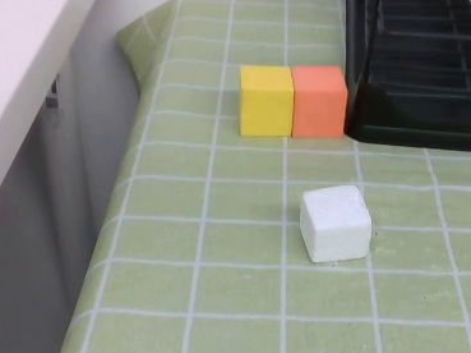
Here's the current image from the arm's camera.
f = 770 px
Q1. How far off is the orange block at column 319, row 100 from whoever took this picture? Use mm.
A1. Maybe 535 mm.

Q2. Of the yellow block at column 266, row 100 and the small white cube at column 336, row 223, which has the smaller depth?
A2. Looks like the small white cube.

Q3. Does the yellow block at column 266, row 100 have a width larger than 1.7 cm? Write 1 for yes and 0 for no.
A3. 1

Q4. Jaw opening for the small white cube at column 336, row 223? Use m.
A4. Looks like 0.042 m.

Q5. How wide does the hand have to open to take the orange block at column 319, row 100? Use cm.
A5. 3.7 cm wide.

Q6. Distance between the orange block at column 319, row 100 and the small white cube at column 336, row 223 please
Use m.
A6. It comes to 0.135 m.

